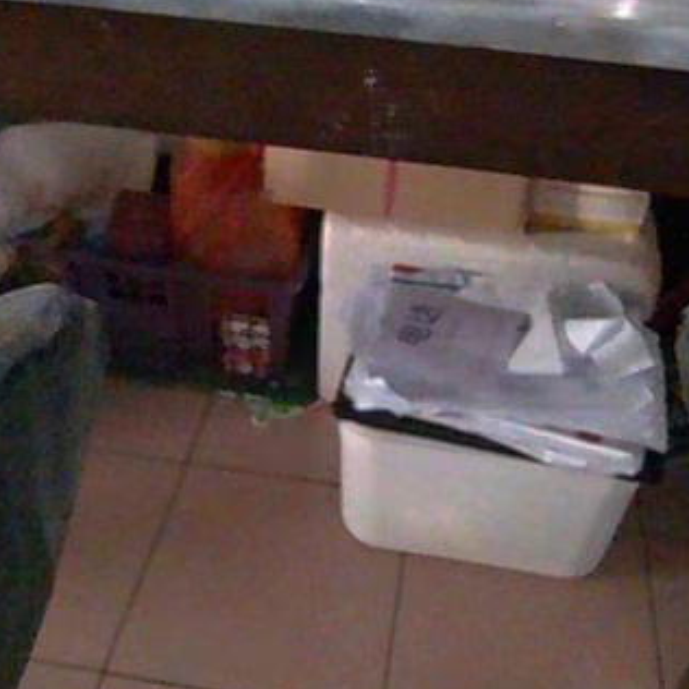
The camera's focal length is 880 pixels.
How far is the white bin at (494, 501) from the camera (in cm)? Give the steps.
Physical size ≈ 29.1 cm
Opposite edges: (342, 485), (622, 516)
Apparent size = √((622 − 342)² + (516 − 485)²) = 282 px
Depth = focal length × physical size / apparent size = 880 × 29.1 / 282 = 90.8 cm
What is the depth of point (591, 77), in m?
0.428
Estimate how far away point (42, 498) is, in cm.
7.9
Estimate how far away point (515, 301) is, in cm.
93.5
